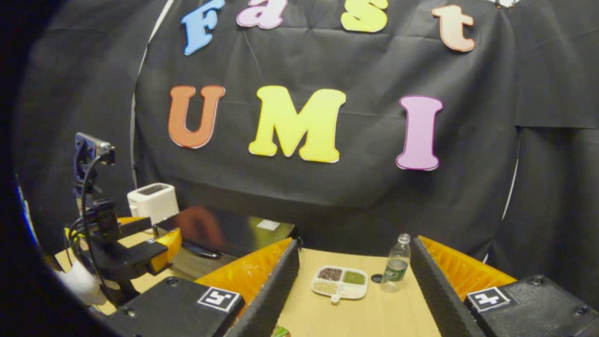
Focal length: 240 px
Q: Measure the straight-line distance from the spot at pixel column 352, row 8 to the oven at pixel column 228, row 233.
A: It comes to 100 centimeters.
Q: Next: the spot at pixel column 277, row 108 or the oven at pixel column 228, row 233, which is closer to the camera?
A: That's the oven at pixel column 228, row 233.
Q: distance from camera to the spot at pixel column 166, row 107?
A: Estimated at 96 centimeters.
Q: Looking at this photo, what's the depth of the spot at pixel column 484, row 71?
A: The spot at pixel column 484, row 71 sits about 60 centimeters away.
Q: How much greater is the camera distance to the spot at pixel column 287, row 106 than to the spot at pixel column 436, row 152?
A: Just about 12 centimeters.
Q: In three-dimensional space, how far apart are the spot at pixel column 374, row 183 and the spot at pixel column 436, row 152?
A: Around 26 centimeters.
